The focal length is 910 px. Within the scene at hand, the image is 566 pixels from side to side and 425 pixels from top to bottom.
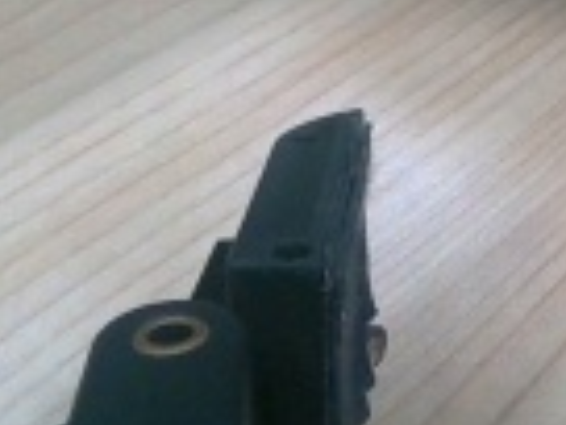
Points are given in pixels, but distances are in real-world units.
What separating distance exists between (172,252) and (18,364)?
2.9 cm

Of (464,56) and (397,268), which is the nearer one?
(397,268)

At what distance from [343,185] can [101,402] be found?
0.107 feet

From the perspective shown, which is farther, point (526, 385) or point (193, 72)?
point (193, 72)

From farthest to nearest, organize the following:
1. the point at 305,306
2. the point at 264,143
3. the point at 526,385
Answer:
the point at 264,143, the point at 526,385, the point at 305,306

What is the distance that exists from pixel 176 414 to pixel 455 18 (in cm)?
14.1

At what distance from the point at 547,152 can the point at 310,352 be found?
106mm

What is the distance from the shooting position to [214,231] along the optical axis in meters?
0.160

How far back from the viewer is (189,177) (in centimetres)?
16.6

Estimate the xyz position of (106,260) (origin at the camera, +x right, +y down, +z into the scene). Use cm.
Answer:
(-2.9, 0.8, 15.8)

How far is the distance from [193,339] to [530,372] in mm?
86

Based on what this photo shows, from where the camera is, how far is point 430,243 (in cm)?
15.8

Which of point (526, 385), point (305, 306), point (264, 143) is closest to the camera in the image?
point (305, 306)

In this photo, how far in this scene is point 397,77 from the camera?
0.179 m

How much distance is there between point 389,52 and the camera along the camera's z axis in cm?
18.3

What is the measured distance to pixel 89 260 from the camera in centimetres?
15.8

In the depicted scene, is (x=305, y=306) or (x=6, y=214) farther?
(x=6, y=214)

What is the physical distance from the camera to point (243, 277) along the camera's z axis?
3.02 inches

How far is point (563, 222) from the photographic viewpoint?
0.524 ft

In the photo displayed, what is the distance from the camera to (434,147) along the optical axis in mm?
169

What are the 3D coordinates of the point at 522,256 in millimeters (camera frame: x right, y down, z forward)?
(42, 8, 156)

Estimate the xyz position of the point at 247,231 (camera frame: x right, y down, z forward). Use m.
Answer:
(-0.003, 0.002, 0.082)

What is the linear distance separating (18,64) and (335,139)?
103 mm
